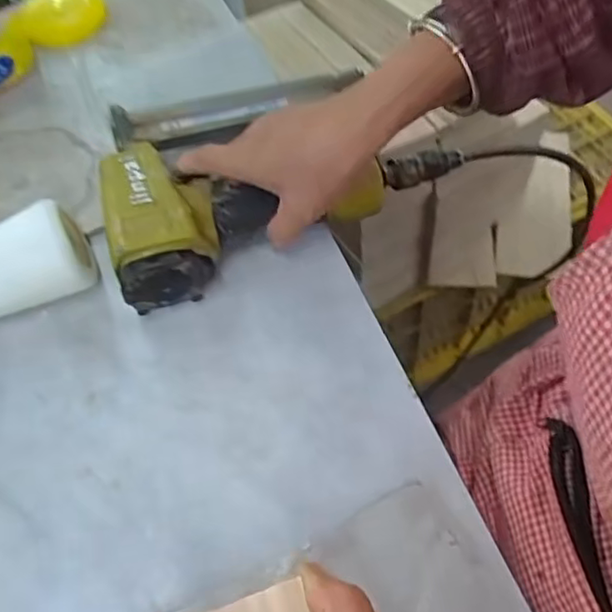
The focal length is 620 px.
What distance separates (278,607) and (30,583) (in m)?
0.19

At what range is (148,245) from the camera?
38.2cm

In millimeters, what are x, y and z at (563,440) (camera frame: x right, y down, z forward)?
(143, 75, 342)

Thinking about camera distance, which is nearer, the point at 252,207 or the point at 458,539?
the point at 458,539

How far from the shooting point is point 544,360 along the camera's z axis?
0.41 meters

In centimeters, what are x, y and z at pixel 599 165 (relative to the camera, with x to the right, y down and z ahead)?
(45.4, -21.8, 95.2)

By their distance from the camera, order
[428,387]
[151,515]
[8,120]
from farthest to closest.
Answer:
[428,387], [8,120], [151,515]

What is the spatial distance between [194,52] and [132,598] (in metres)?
0.45

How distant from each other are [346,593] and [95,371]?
245 millimetres

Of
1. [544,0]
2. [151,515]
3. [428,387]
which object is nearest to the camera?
[544,0]

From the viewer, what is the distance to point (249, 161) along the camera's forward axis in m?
0.38

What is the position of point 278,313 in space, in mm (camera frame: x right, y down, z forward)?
(-18, 5, 417)

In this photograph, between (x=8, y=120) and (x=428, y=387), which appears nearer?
(x=8, y=120)

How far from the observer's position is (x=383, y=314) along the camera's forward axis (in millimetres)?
866

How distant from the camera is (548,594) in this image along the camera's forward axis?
1.054ft

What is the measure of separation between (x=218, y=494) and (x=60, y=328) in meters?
0.17

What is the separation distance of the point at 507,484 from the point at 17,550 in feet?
0.94

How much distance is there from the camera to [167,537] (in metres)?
0.35

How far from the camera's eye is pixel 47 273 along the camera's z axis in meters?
0.41

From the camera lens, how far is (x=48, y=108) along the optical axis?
0.53m

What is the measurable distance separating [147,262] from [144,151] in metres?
0.09

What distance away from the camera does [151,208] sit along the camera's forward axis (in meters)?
0.39
